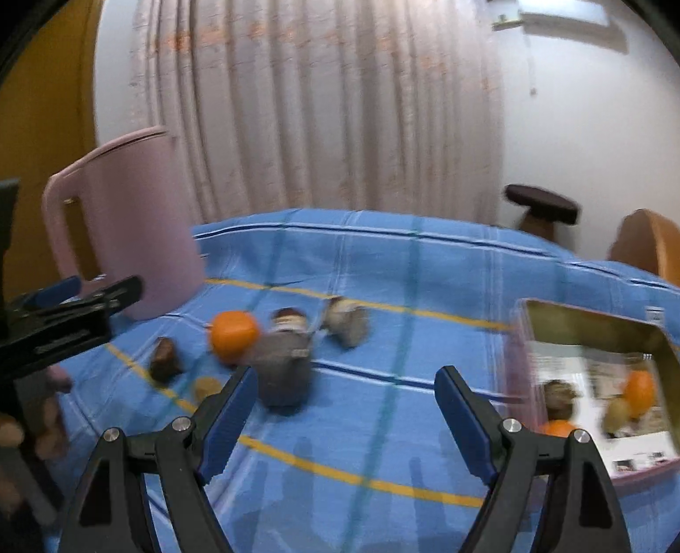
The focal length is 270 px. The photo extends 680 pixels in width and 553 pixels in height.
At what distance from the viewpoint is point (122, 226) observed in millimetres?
219

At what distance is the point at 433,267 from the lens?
0.251m

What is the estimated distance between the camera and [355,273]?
27.6 cm

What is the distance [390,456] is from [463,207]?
6.550 ft

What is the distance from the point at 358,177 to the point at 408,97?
1.720ft

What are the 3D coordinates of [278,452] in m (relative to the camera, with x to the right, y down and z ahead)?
(-0.039, 0.107, 0.138)

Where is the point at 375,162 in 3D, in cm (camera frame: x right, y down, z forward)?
(16.8, -54.6, 120.6)

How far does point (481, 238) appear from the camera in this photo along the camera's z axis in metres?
0.246

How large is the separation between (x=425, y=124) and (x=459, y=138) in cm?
44.2

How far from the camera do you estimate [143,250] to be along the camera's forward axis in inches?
9.54

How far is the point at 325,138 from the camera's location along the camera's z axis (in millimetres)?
1032

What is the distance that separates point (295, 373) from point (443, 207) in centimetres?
174.0

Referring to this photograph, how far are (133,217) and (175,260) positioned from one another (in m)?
0.077

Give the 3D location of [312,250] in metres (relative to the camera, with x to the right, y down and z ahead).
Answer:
(-0.030, -0.029, 0.297)

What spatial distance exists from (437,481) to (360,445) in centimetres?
5.2

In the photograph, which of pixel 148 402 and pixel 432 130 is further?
pixel 432 130

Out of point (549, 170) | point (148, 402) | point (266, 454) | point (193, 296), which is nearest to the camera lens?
point (266, 454)

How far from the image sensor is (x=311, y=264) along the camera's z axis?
0.293 meters

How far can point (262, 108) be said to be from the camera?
30.97 inches

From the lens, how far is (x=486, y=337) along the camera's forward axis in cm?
21.0

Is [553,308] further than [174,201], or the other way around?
[174,201]

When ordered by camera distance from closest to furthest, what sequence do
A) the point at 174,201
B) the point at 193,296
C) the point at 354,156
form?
the point at 174,201
the point at 193,296
the point at 354,156
